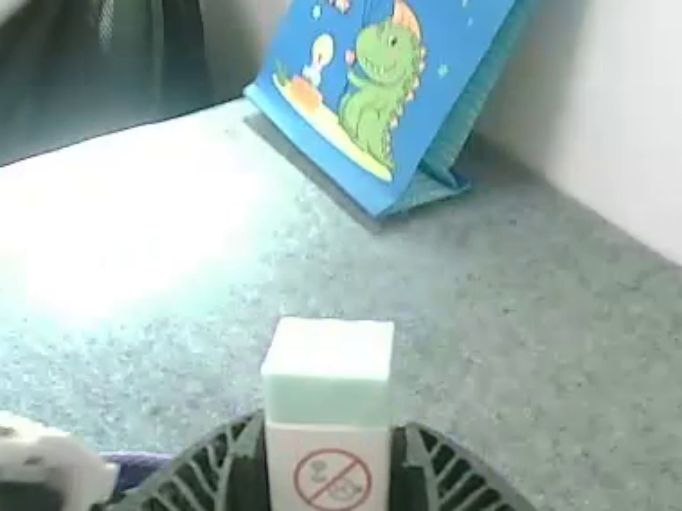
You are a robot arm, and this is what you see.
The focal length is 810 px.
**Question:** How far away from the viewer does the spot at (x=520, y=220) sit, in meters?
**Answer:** 0.545 meters

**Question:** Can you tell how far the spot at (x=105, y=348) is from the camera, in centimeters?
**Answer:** 46.1 centimeters

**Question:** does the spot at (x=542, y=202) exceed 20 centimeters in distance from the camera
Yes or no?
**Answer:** Yes

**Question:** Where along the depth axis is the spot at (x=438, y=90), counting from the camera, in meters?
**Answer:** 0.523 meters

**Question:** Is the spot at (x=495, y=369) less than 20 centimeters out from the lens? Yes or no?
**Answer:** No

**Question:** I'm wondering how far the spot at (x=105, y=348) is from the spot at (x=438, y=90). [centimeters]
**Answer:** 25.8 centimeters

